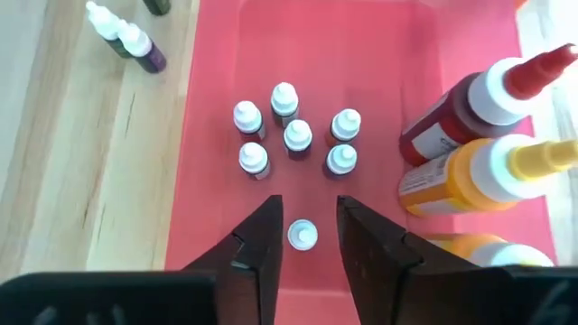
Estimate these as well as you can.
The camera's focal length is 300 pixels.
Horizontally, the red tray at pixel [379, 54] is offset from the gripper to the right.
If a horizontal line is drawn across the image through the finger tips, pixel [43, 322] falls below it.
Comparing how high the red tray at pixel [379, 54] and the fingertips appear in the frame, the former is higher.
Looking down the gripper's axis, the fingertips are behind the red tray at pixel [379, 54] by 15.9 cm.
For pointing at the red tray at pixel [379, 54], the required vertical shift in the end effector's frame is up.
